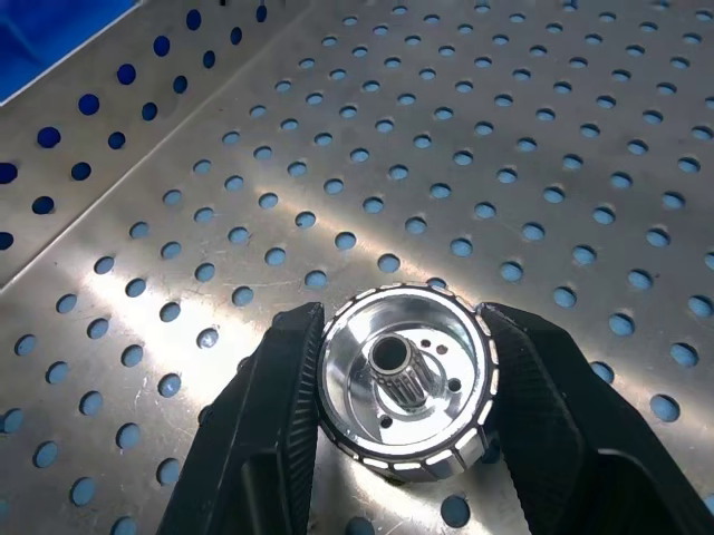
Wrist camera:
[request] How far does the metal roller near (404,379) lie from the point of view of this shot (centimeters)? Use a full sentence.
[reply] Measured from the camera, the metal roller near (404,379) is 8.6 centimeters away.
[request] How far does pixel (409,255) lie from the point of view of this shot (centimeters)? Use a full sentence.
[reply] Measured from the camera, pixel (409,255) is 13.8 centimeters away.
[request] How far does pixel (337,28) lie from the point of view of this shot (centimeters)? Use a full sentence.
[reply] Measured from the camera, pixel (337,28) is 19.4 centimeters away.
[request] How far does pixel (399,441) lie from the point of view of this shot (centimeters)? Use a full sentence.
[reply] Measured from the camera, pixel (399,441) is 9.0 centimeters away.
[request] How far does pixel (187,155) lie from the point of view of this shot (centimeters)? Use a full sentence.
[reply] Measured from the camera, pixel (187,155) is 16.6 centimeters away.
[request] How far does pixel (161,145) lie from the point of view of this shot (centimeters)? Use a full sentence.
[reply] Measured from the camera, pixel (161,145) is 17.0 centimeters away.
